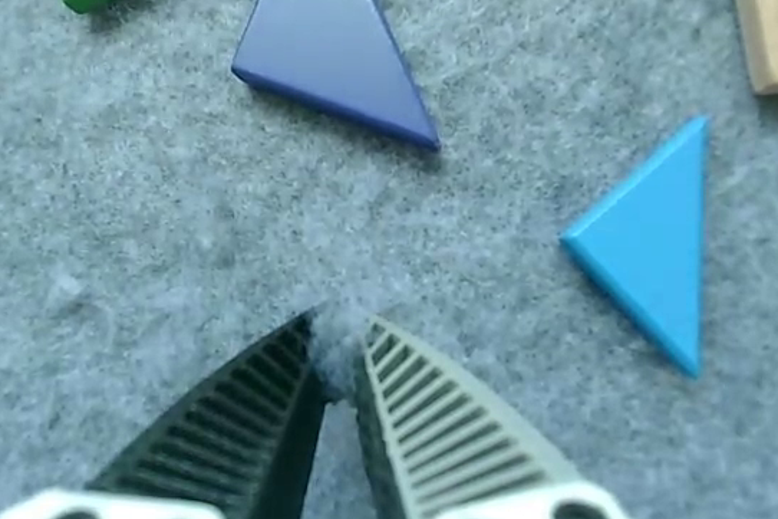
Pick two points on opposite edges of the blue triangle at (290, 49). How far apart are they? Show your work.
Actual size ≈ 3.2 cm
Opposite edges: (235, 74), (379, 9)
Apparent size = sqrt((379 - 235)^2 + (74 - 9)^2) = 158 px
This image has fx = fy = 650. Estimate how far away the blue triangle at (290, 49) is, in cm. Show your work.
Distance = focal length * actual size / apparent size = 650 * 3.2 / 158 = 13.2 cm
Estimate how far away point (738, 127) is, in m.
0.125
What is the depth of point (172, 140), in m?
0.144
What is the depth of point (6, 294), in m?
0.147
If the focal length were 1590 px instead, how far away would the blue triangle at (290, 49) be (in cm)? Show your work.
Distance = focal length * actual size / apparent size = 1590 * 3.2 / 158 = 32.2 cm
